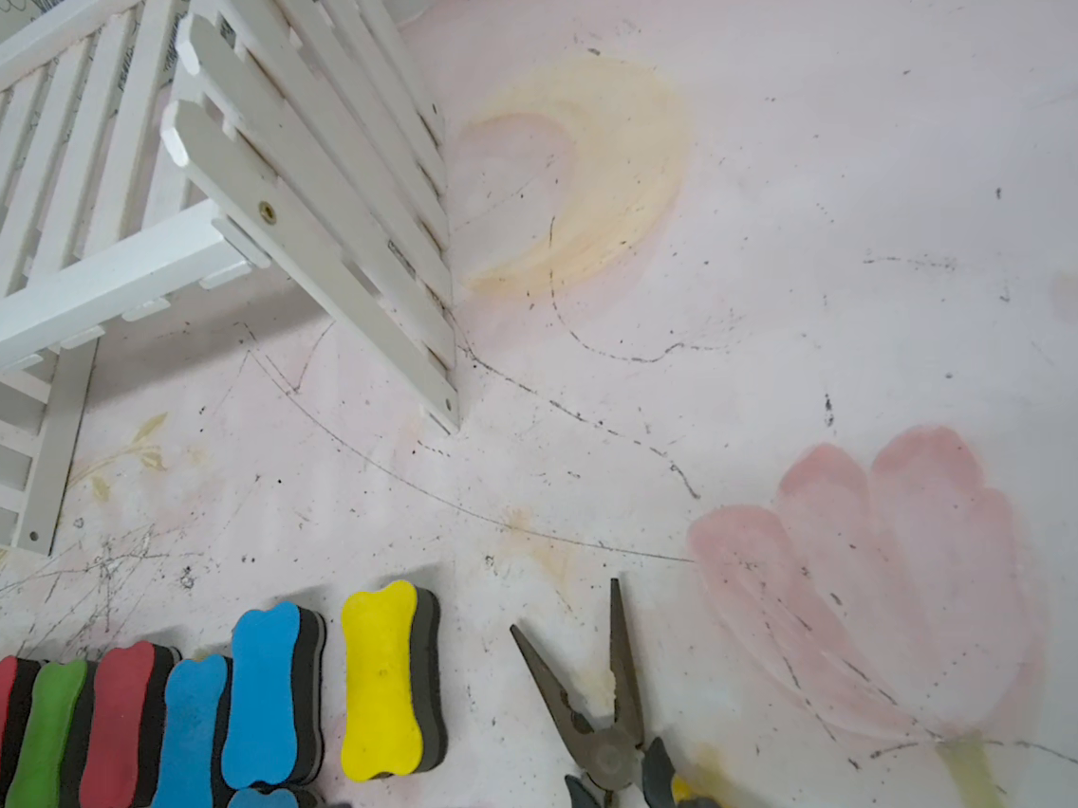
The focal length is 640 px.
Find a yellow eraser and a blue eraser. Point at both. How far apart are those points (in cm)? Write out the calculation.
Yellow eraser: pixel (392, 619), depth ≈ 26.5 cm
Blue eraser: pixel (271, 746), depth ≈ 26.8 cm
Offset in the image plane ≈ 7.2 cm
Depth offset = 26.8 − 26.5 = 0.3 cm
Total distance = √(offset in the image plane² + depth offset²) = √(7.2² + 0.3²) = 7.2 cm
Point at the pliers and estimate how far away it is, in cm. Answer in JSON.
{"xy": [620, 758], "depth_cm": 22.0}
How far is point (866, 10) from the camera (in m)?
0.304
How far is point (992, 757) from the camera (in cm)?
19.1
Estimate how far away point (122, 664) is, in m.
0.319
